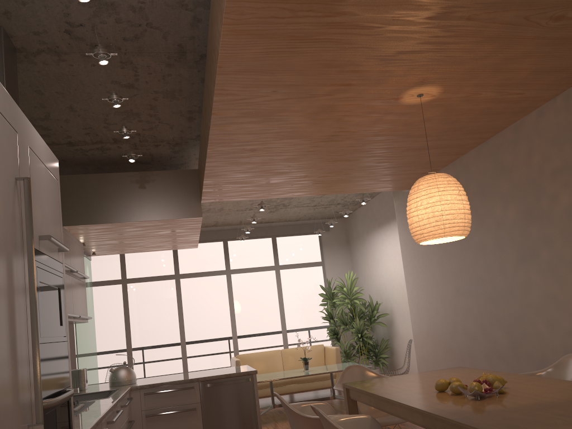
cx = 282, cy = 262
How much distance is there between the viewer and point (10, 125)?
1.78 m

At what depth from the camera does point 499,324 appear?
4646 mm

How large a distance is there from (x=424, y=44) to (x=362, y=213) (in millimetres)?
6974

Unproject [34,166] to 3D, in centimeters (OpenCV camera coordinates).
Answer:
(-103, -40, 206)

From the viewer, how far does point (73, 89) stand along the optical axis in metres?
4.02

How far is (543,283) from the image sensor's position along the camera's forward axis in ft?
13.2

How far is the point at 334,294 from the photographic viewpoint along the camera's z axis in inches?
392

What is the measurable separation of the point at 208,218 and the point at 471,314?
550 centimetres

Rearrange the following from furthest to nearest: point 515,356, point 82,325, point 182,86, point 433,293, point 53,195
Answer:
point 82,325, point 433,293, point 515,356, point 182,86, point 53,195

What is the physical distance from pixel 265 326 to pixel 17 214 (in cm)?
842

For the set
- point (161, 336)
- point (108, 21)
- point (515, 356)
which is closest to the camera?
point (108, 21)

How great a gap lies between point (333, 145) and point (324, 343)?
258 inches

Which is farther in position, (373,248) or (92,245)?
(373,248)

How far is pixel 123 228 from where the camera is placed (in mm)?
5785

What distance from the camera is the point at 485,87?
3.43 metres

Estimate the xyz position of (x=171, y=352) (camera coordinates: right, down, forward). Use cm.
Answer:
(-217, 175, 963)

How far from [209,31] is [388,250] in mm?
6198

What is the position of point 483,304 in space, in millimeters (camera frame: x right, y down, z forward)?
(1983, 418, 4865)

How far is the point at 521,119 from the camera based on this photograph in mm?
4119

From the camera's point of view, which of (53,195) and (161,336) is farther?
(161,336)

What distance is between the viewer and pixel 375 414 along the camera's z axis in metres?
4.45

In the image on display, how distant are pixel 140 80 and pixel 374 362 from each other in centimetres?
647

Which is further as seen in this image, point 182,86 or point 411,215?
point 182,86
